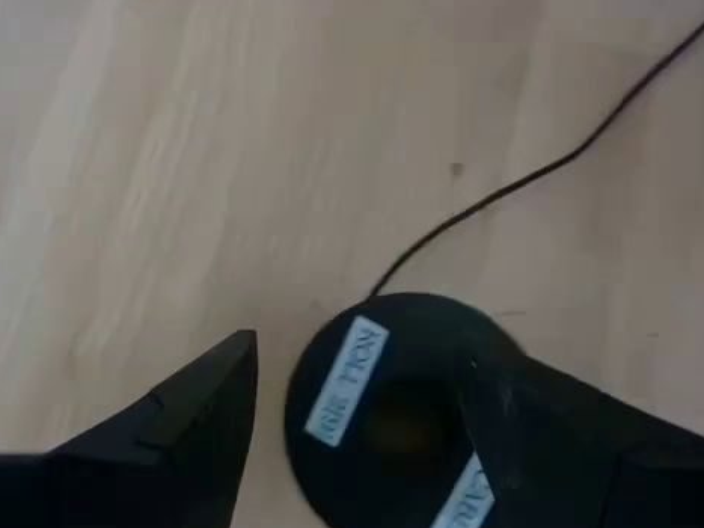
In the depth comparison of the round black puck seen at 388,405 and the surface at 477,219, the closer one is the round black puck seen at 388,405.
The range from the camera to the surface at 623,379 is 0.16 m.
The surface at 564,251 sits 0.16 m from the camera.
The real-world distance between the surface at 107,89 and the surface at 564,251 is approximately 0.17 m.
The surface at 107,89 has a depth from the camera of 0.18 m.
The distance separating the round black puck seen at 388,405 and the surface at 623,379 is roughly 0.08 m.
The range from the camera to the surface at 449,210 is 0.17 m.
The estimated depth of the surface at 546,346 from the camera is 0.16 m.
